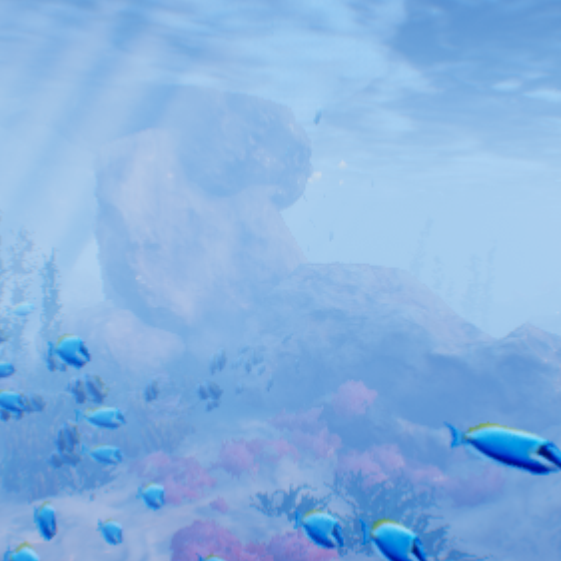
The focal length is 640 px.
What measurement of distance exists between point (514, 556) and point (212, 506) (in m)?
6.73

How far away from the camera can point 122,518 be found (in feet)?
46.6

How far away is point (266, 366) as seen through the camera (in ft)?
71.8

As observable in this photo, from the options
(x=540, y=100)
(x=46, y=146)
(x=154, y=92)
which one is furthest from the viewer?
(x=46, y=146)

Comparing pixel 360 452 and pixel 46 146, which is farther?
pixel 46 146

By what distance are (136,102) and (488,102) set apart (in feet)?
50.4

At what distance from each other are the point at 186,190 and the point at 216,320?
18.6ft

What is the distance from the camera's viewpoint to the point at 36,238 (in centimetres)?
4047

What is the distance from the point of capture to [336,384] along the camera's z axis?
2057cm

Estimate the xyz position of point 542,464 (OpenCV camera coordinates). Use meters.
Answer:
(1.62, 1.14, 3.80)

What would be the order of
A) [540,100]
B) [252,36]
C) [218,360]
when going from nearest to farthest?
[218,360] < [252,36] < [540,100]

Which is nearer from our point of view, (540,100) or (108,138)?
(540,100)

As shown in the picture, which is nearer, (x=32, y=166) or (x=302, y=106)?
(x=302, y=106)

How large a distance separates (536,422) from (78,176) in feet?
104

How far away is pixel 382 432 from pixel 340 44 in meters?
12.4

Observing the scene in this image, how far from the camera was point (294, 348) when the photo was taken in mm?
22207

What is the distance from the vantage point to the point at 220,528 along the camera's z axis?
514 inches

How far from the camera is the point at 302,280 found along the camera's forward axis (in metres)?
25.3

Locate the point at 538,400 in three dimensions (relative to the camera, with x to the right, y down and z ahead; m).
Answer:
(7.28, 3.41, 17.44)

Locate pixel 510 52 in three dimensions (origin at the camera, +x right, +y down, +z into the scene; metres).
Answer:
(7.44, -7.26, 20.55)

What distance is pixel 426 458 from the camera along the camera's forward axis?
17.2 meters

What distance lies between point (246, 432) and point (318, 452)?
262 centimetres

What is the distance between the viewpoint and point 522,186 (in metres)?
58.3
